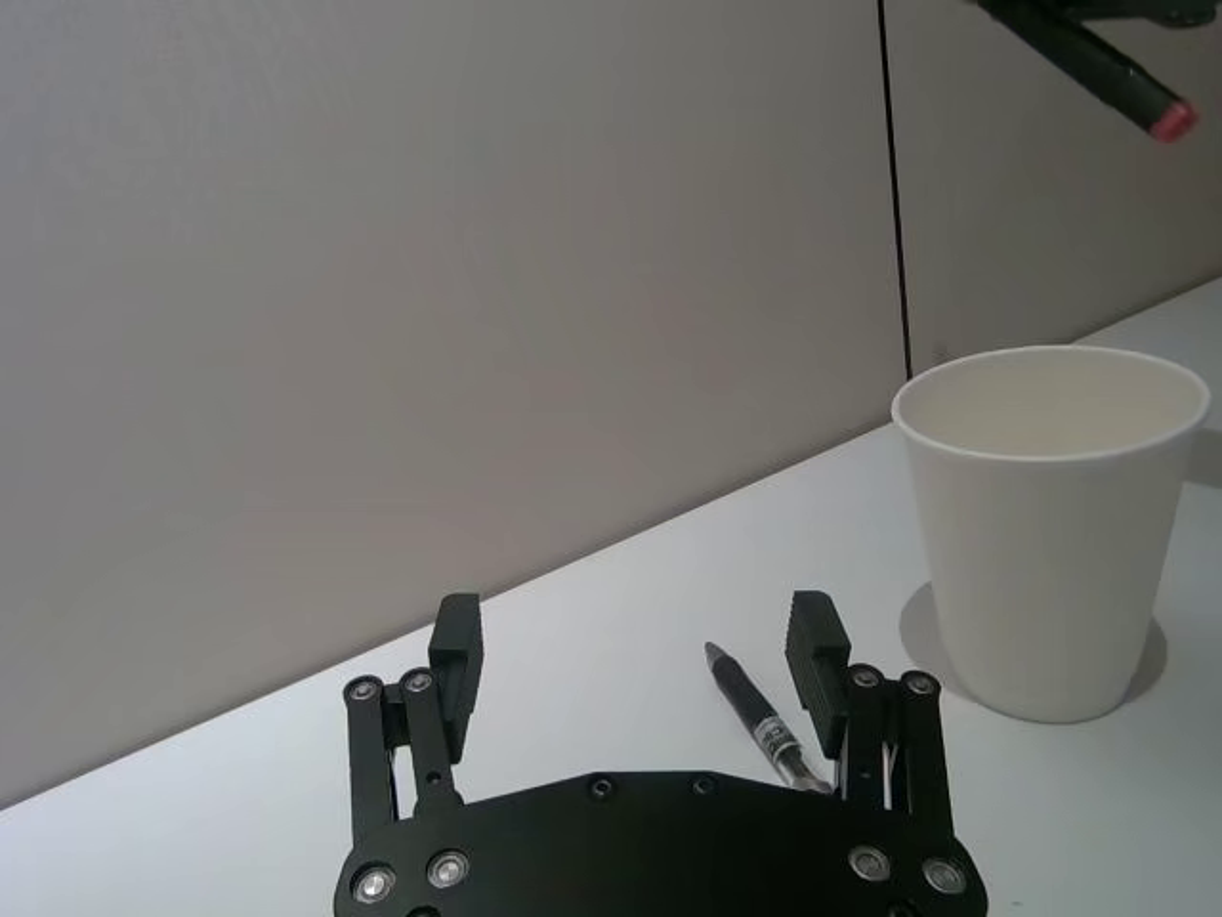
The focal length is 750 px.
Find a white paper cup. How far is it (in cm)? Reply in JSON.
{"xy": [1047, 528], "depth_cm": 22.1}
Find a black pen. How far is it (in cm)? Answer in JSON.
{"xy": [760, 723], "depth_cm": 28.1}
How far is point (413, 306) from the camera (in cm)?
35.8
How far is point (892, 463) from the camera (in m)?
0.445
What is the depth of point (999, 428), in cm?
28.1
